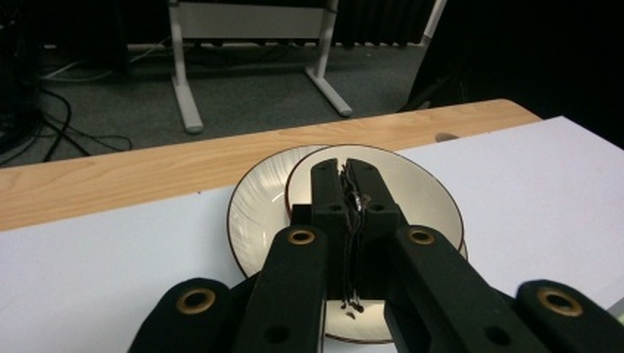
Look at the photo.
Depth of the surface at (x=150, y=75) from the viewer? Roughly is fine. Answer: 161 cm or so.
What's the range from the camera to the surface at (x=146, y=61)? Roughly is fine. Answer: The camera is 172 cm from the surface at (x=146, y=61).
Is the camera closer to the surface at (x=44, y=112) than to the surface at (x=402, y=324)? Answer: no
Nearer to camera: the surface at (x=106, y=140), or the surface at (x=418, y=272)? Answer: Looks like the surface at (x=418, y=272).
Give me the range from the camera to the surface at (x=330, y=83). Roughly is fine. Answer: Looks like 185 cm.
